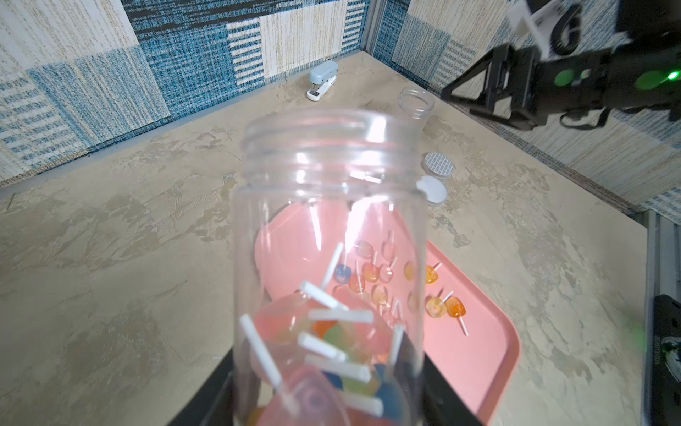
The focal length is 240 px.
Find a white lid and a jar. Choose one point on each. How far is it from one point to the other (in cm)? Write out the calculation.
White lid: at (429, 184), depth ≈ 40.7 cm
Jar: at (322, 250), depth ≈ 6.0 cm
Difference across the image ≈ 17.9 cm
Depth difference = 40.7 − 6.0 = 34.7 cm
Straight-line distance = √(difference across the image² + depth difference²) = √(17.9² + 34.7²) = 39.0 cm
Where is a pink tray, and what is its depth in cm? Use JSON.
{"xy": [476, 360], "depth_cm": 27.3}
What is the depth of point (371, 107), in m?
0.519
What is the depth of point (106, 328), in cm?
24.5
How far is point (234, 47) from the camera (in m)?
0.449
